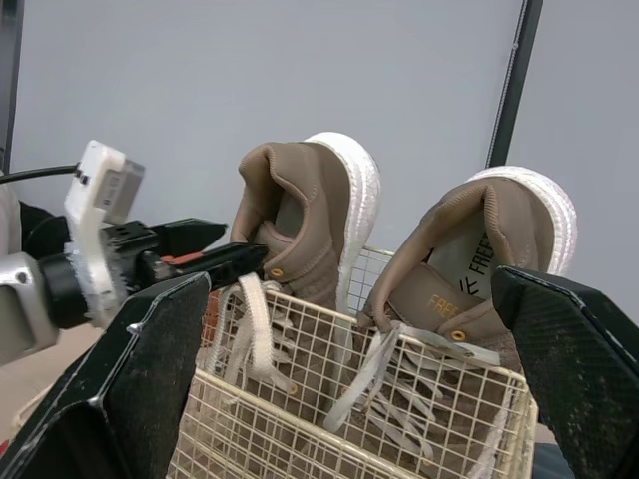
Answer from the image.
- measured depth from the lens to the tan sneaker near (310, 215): 25.4 cm
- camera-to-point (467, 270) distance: 23.9 cm
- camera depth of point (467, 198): 20.8 cm
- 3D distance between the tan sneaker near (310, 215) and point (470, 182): 10.0 cm
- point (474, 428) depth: 22.4 cm
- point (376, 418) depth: 24.5 cm
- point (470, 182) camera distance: 21.5 cm
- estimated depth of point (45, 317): 20.0 cm
